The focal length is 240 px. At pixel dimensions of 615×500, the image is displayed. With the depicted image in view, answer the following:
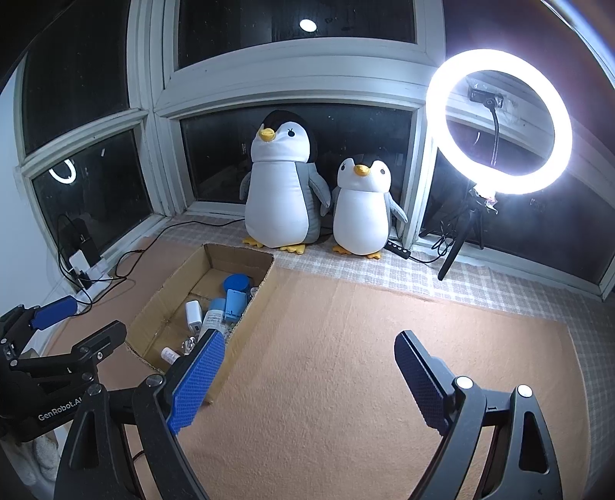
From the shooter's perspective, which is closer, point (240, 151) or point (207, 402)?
point (207, 402)

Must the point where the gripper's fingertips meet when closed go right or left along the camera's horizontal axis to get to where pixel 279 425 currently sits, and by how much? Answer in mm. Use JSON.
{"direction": "left", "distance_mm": 38}

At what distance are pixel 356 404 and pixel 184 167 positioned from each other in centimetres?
76.2

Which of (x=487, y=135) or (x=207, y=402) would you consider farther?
(x=487, y=135)

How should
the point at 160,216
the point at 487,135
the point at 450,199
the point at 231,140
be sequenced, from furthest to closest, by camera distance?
the point at 160,216 > the point at 231,140 > the point at 450,199 > the point at 487,135

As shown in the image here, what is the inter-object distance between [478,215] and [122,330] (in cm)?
56.5

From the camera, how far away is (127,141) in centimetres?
47.3

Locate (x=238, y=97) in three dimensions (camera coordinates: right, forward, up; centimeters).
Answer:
(-16.0, 41.8, 38.0)

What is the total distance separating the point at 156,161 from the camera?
562mm

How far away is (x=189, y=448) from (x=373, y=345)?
0.305 metres

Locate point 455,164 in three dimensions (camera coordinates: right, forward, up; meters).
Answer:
(0.259, 0.334, 0.182)

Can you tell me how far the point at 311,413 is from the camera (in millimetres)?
261

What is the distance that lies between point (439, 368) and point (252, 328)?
322mm

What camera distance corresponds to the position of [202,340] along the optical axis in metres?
0.096

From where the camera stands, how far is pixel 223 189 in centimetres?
66.6

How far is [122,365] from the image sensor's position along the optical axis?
0.937ft

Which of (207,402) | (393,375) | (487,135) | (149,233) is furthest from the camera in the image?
(149,233)

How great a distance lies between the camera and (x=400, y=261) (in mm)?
496

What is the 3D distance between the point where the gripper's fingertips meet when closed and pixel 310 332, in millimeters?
240

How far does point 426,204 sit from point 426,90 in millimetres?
251

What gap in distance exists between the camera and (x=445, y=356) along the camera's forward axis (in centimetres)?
31.0

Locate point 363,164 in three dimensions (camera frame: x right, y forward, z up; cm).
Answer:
(9.9, 39.9, 18.7)

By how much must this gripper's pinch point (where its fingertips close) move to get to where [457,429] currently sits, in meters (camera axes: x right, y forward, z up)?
(0.042, -0.083, -0.011)

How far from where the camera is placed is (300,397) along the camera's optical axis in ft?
0.910

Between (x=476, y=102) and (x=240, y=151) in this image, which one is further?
(x=240, y=151)

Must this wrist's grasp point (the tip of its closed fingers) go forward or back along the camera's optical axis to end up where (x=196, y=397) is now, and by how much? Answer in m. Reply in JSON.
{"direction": "back", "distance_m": 0.053}

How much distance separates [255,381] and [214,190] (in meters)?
0.595
